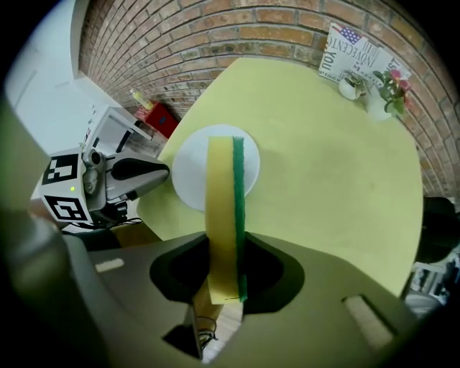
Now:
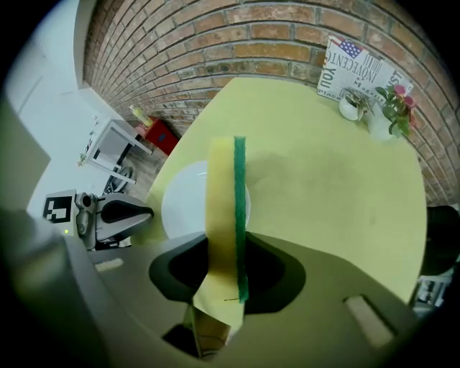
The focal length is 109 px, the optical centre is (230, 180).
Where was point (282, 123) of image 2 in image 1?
[286, 97]
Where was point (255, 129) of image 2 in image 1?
[261, 100]
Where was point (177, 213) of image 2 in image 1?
[187, 173]
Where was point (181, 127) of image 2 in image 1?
[181, 110]
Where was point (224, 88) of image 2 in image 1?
[227, 69]
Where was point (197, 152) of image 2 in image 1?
[205, 120]
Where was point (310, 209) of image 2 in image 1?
[313, 167]
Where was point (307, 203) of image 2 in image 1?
[311, 162]
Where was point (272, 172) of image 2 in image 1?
[278, 135]
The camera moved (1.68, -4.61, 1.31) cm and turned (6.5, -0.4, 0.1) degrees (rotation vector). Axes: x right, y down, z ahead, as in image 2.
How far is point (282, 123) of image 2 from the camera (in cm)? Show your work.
Match in image 1: (286, 97)
Lens distortion: too large to triangulate
Depth ≈ 19.7 cm
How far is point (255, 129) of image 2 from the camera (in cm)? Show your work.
Match in image 1: (261, 100)
Lens distortion: too large to triangulate
Depth ≈ 20.5 cm
